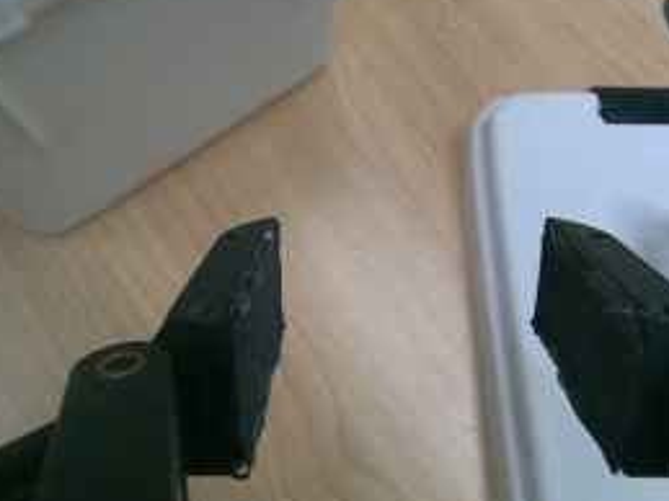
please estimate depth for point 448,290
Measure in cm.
23.9
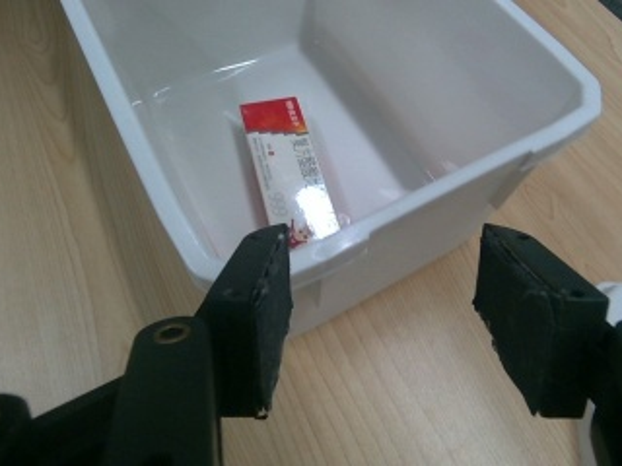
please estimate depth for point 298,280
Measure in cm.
13.4
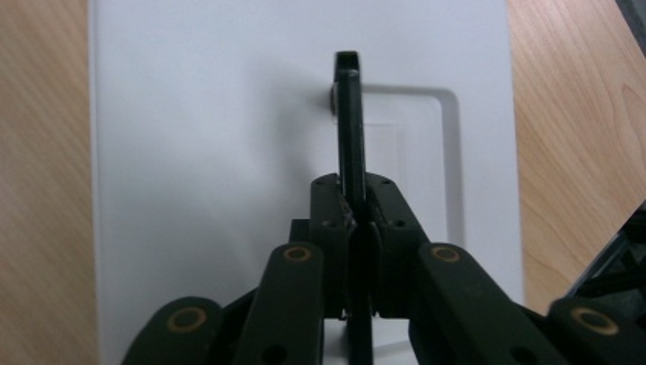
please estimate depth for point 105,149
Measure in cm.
11.6
